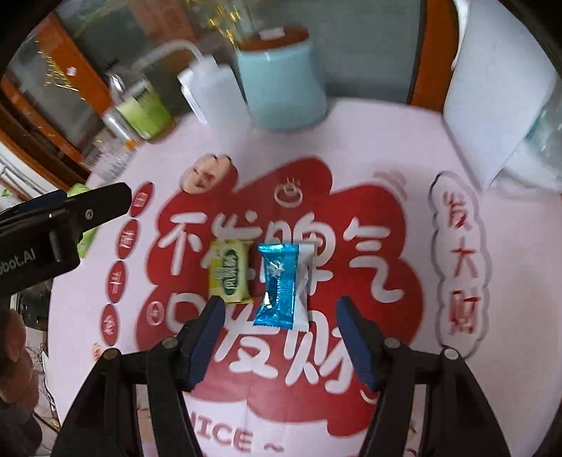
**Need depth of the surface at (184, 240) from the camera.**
about 24.3 cm

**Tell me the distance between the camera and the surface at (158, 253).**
about 24.4 cm

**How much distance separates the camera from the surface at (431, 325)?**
about 15.6 cm

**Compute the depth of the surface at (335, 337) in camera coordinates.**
about 17.3 cm

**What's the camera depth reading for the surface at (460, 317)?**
about 15.0 cm

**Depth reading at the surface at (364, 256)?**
about 19.7 cm

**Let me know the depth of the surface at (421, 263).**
about 18.2 cm

